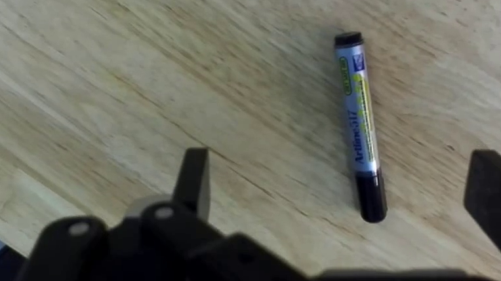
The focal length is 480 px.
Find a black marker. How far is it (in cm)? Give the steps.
Pixel: (361, 125)
Edges: (347, 33), (374, 222)
Size in the image = sqrt((374 - 347)^2 + (222 - 33)^2) = 191 px
Real size: about 12.7 cm
Distance from the camera = focal length * real size / size in the image = 480 * 12.7 / 191 = 31.9 cm
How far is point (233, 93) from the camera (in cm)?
32.8
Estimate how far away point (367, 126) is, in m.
0.302
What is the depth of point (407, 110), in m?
0.313
